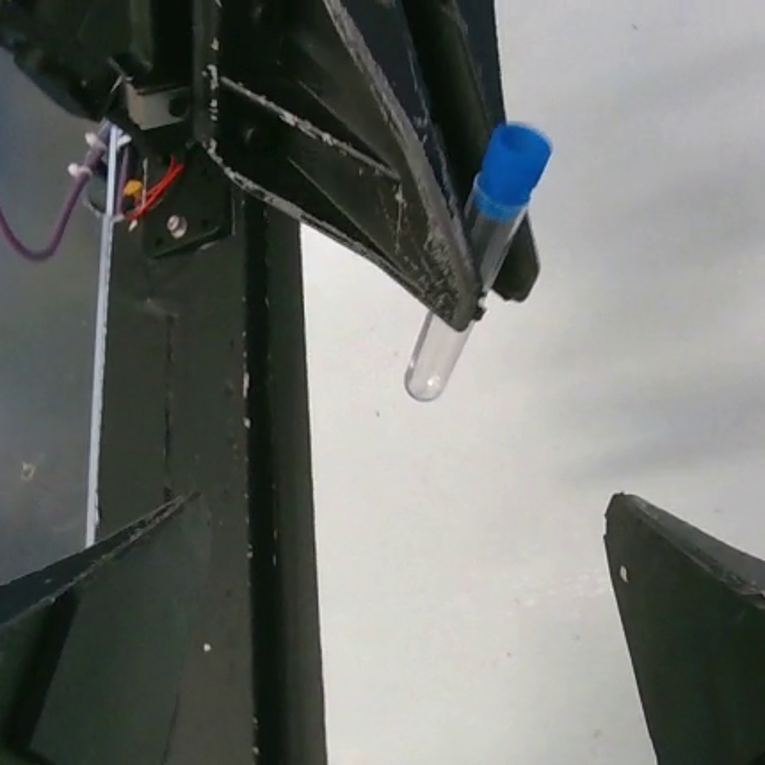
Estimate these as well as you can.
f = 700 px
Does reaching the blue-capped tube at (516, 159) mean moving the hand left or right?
Should be right.
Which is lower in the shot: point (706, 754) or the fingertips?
Point (706, 754) is lower in the shot.
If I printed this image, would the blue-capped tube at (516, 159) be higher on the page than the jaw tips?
Yes.
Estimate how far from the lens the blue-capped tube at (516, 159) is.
The depth is 14.3 centimeters.
